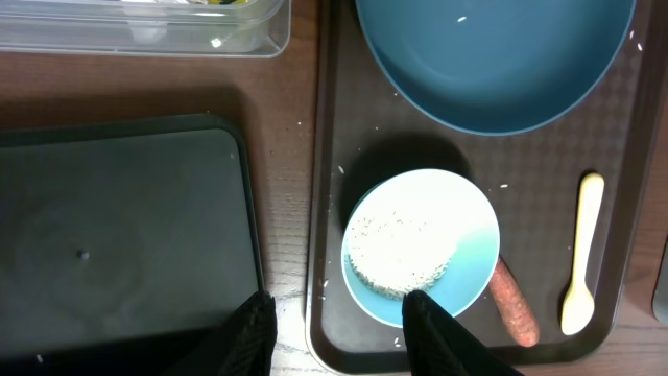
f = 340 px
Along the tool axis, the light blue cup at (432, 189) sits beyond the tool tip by 167 mm.
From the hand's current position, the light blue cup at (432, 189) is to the right.
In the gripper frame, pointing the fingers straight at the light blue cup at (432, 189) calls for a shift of 75 mm to the right and 45 mm down.
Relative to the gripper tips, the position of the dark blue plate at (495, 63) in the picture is higher.
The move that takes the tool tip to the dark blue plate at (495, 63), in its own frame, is 129 mm to the right, 43 mm up and 219 mm forward.
